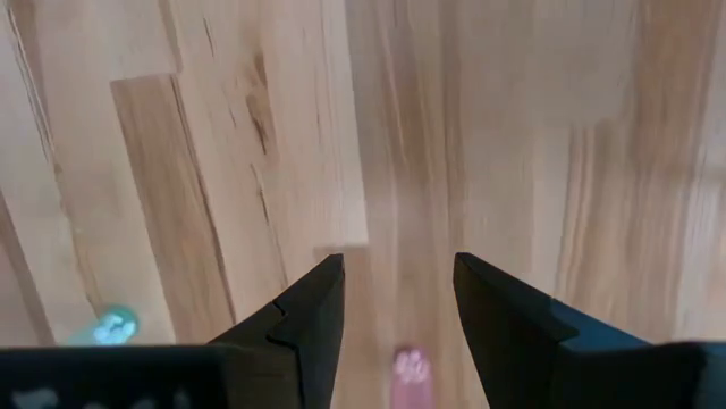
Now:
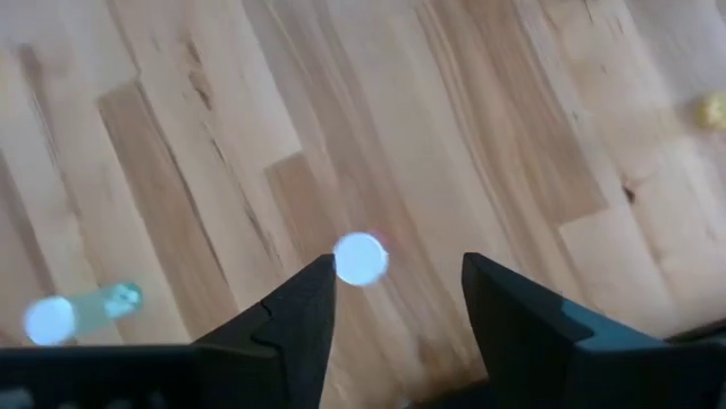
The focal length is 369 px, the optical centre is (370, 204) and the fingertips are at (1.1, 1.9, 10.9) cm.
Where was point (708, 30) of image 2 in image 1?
out of view
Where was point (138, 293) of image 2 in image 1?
[135, 321]
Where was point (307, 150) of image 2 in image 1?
[374, 246]
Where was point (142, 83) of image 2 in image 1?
[181, 84]
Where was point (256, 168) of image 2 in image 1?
[307, 244]
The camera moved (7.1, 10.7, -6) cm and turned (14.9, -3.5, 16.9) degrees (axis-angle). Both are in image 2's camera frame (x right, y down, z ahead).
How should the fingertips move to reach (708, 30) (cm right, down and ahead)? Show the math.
Match in image 1: out of view, so can't triangulate
Estimated depth ≈ 22.0 cm
Right of the camera ≈ 20.3 cm
Down from the camera ≈ -10.5 cm
From the fingertips = (right, down, depth) - fingertips = (20.3, -10.5, 22.0) - (1.1, 1.9, 10.9) = (19.2, -12.4, 11.1) cm
Between the fingers? no
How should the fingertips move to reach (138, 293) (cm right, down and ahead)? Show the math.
Match in image 1: (135, 321)
Lens distortion: small
Without the rotation = (135, 321) rotated by (-14.9, 3.5, -16.9) degrees = (196, 503)
Disparity in y = 503 - 293 = 210 px
Pixels from centre = 503 - 204 = 299 px
Depth = (focal length * move down - pixels from centre * move ahead) / disparity = (369 * 10.7 - 299 * (-6)) / 210 = (3948.3 - (-1794)) / 210 = 5742.3 / 210 = 27.3 cm
Right of the camera = (x - centre x) * depth / focal length = (138 - 370) * 27.3 / 369 = -17.2 cm
Down from the camera = (y - centre y) * depth / focal length = (293 - 204) * 27.3 / 369 = 6.6 cm
From the fingertips = (right, down, depth) - fingertips = (-17.2, 6.6, 27.3) - (1.1, 1.9, 10.9) = (-18.3, 4.7, 16.4) cm
Between the fingers? no
